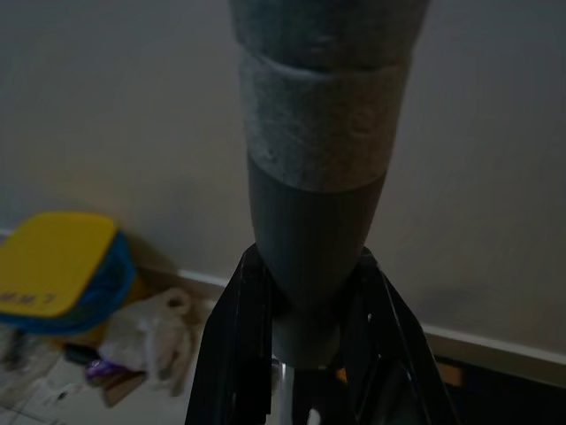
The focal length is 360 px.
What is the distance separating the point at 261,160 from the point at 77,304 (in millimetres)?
762

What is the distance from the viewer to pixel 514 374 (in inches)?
30.09

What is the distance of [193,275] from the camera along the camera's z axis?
875 millimetres

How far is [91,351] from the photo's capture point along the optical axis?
0.806 m

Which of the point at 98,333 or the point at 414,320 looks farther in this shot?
the point at 98,333

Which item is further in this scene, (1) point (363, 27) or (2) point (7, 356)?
(2) point (7, 356)

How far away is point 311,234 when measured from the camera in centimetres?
6.4

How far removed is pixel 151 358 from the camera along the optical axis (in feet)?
2.487

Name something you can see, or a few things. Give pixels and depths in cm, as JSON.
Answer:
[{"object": "plastic bag", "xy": [149, 327], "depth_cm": 77.0}, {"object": "grey broom handle", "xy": [319, 177], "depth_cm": 6.0}]

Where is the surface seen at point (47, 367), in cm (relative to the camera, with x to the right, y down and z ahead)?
(-56.3, 36.7, 83.8)

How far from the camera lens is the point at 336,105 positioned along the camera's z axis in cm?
5.7

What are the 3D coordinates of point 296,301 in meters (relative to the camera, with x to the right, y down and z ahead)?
(0.002, 0.020, 0.079)

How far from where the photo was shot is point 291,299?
79mm

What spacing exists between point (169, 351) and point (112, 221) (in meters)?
0.315

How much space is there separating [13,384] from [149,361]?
34.9cm

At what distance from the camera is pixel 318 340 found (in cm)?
9.3

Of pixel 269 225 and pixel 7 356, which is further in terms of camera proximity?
pixel 7 356

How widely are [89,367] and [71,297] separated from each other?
8.34 inches
